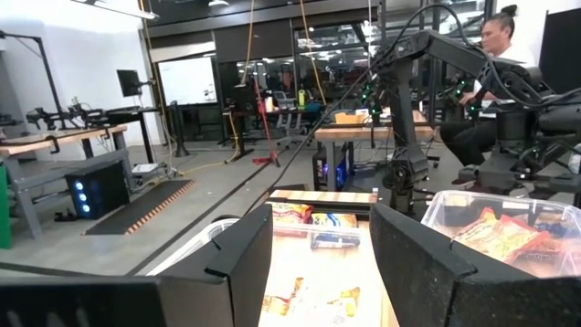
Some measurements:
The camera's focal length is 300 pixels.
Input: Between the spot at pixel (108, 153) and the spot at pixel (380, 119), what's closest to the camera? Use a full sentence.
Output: In the comparison between the spot at pixel (108, 153) and the spot at pixel (380, 119), the closer to the camera is the spot at pixel (380, 119).
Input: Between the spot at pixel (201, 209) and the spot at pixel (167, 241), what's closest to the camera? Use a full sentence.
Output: In the comparison between the spot at pixel (201, 209) and the spot at pixel (167, 241), the closer to the camera is the spot at pixel (167, 241).
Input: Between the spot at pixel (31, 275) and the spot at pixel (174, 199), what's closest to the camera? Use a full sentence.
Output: In the comparison between the spot at pixel (31, 275) and the spot at pixel (174, 199), the closer to the camera is the spot at pixel (31, 275).
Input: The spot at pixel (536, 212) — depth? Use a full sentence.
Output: From the lens, the spot at pixel (536, 212) is about 0.44 metres away.
